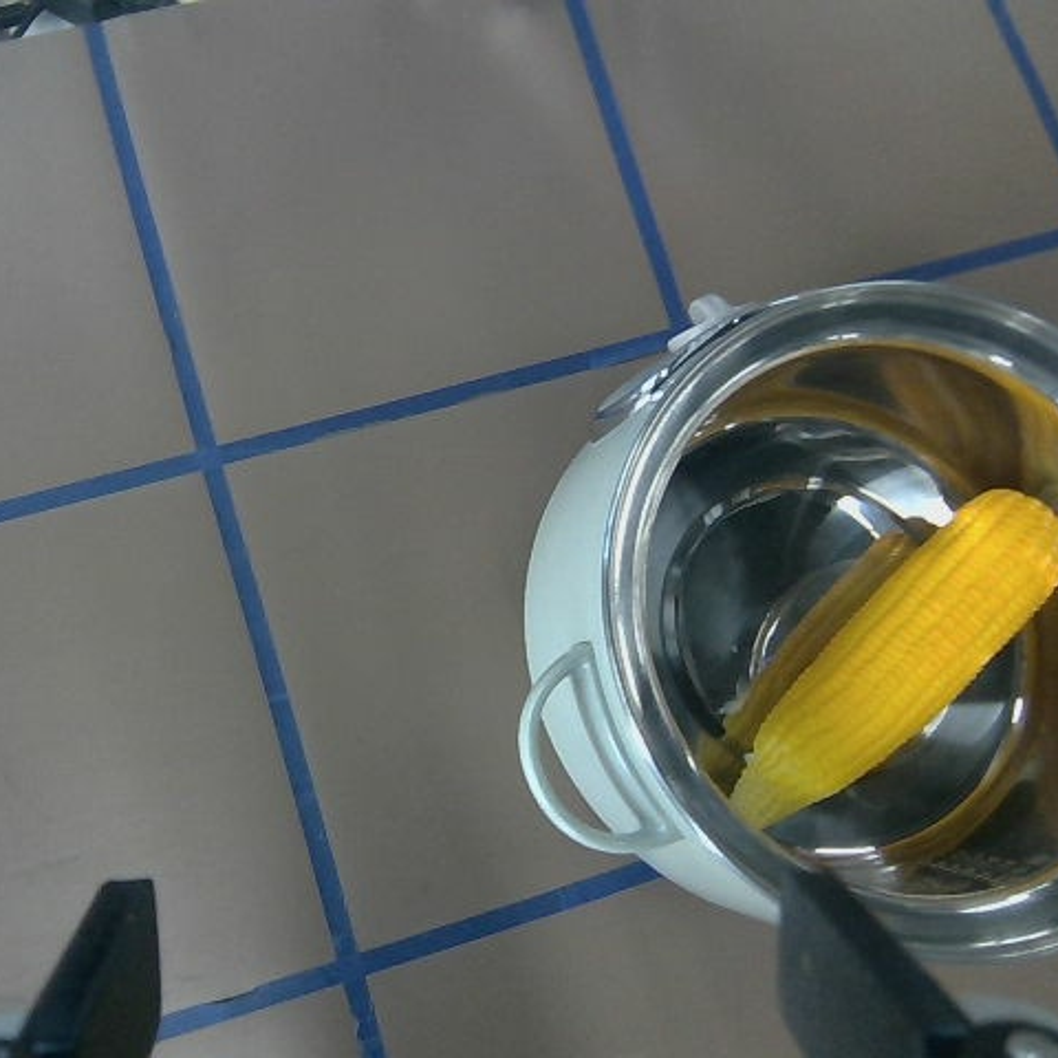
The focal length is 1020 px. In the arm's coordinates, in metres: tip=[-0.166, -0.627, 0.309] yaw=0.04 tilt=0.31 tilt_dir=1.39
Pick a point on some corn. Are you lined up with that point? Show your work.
Corn: pixel (970, 589)
Going straight down, the gripper lands at: (363, 792)
Offset right in the image ≈ 0.234 m
Offset up in the image ≈ 0.079 m
Image right, in the arm's axes = (cos(yaw), sin(yaw)) = (cos(0.04), sin(0.04)) = (0.999, 0.040)
Image up, in the arm's axes = (-sin(yaw), cos(yaw)) = (-0.040, 0.999)
Move = offset right × image right + offset up × image up = 0.234 × (0.999, 0.040) + 0.079 × (-0.040, 0.999) = (0.231, 0.088) m
Goal = tip + move = (-0.166, -0.627) + (0.231, 0.088) = (0.065, -0.539) m
Distance to move = √(0.231² + 0.088²) = 0.247 m
Lined up (within 0.02 m)? 0.247 ≥ 0.02, so no
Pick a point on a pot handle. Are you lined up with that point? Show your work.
Pot handle: pixel (574, 666)
Going straight down, the gripper lands at: (363, 792)
Offset right in the image ≈ 0.068 m
Offset up in the image ≈ 0.047 m
Image right, in the arm's axes = (cos(yaw), sin(yaw)) = (cos(0.04), sin(0.04)) = (0.999, 0.040)
Image up, in the arm's axes = (-sin(yaw), cos(yaw)) = (-0.040, 0.999)
Move = offset right × image right + offset up × image up = 0.068 × (0.999, 0.040) + 0.047 × (-0.040, 0.999) = (0.066, 0.050) m
Goal = tip + move = (-0.166, -0.627) + (0.066, 0.050) = (-0.100, -0.577) m
Distance to move = √(0.066² + 0.050²) = 0.083 m
Lined up (within 0.02 m)? 0.083 ≥ 0.02, so no
